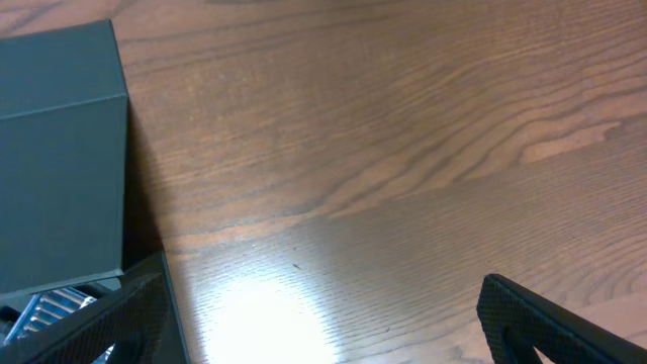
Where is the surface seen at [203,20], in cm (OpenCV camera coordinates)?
(-12.1, -16.6, 33.9)

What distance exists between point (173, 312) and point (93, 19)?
1.036 ft

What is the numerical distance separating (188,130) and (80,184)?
10.9cm

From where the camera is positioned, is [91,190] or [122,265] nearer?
[122,265]

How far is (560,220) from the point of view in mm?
369

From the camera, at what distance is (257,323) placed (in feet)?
1.175

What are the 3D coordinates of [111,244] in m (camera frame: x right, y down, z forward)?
(-0.177, 0.054, 0.276)

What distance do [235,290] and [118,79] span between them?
9.97 inches

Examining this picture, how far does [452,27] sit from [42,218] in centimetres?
44.2

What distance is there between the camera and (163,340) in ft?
1.044

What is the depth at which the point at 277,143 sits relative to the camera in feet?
1.146

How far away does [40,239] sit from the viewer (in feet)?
0.923

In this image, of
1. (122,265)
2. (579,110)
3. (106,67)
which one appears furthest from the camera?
(579,110)

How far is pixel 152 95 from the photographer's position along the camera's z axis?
340 mm

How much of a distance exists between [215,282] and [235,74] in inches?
8.79

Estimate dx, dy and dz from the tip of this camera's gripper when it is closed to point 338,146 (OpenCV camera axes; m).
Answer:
(0.019, -0.072, 0.258)

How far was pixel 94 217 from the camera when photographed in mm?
286

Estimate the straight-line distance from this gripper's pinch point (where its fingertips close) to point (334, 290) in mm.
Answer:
280

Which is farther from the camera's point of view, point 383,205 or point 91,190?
point 383,205

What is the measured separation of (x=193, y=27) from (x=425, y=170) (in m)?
0.288

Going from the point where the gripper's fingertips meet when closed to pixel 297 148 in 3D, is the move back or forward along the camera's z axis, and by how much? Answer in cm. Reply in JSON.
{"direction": "forward", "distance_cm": 25.6}

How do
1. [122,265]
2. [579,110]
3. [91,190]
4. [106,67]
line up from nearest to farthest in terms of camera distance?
[122,265], [91,190], [106,67], [579,110]

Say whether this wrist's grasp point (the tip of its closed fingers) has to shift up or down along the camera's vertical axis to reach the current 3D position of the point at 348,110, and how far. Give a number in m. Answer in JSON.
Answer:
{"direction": "up", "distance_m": 0.110}

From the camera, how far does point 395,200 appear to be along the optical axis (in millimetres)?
359

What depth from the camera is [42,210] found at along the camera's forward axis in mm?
291

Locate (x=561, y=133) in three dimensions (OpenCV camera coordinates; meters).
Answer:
(0.270, -0.052, 0.364)
